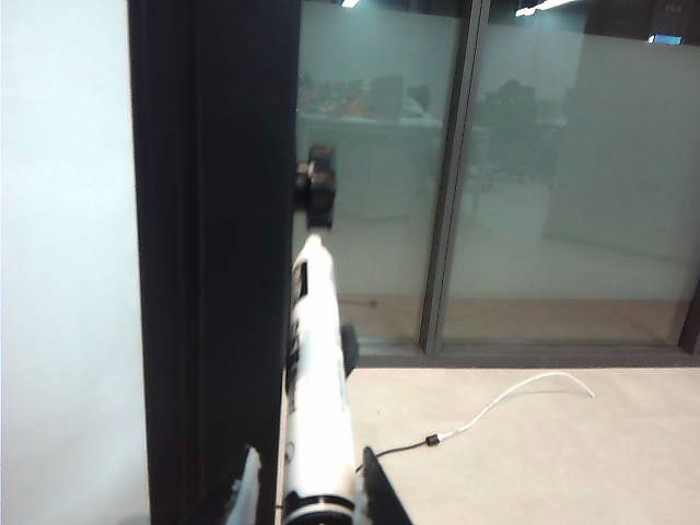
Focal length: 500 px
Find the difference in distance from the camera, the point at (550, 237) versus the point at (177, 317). 1.58 meters
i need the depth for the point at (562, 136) 1.57 meters
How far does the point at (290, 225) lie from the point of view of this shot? 0.12 meters
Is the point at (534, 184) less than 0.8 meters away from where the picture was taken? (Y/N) N
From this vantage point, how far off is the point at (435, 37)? 1.43 meters
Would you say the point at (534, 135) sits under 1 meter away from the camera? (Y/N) N
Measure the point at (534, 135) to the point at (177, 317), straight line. 1.61 meters
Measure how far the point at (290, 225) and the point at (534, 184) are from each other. 1.64 meters
